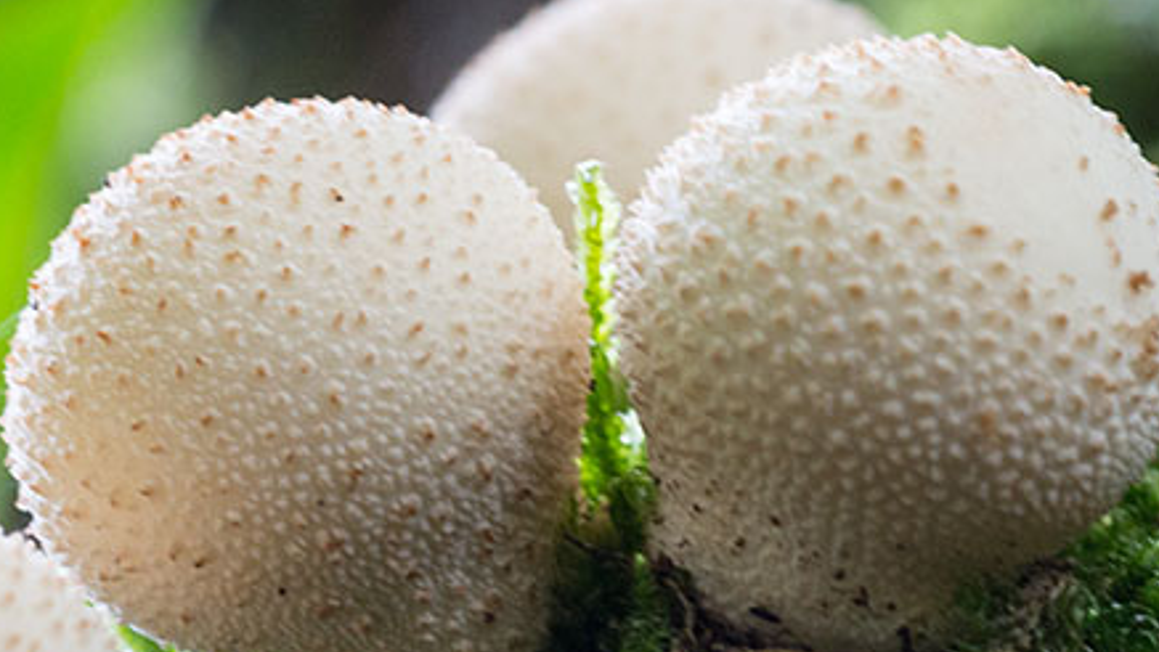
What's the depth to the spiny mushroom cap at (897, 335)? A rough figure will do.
Its depth is about 12 centimeters.
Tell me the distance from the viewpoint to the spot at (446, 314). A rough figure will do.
12 centimeters from the camera.
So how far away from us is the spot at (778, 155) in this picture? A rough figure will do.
Somewhere near 12 centimeters.
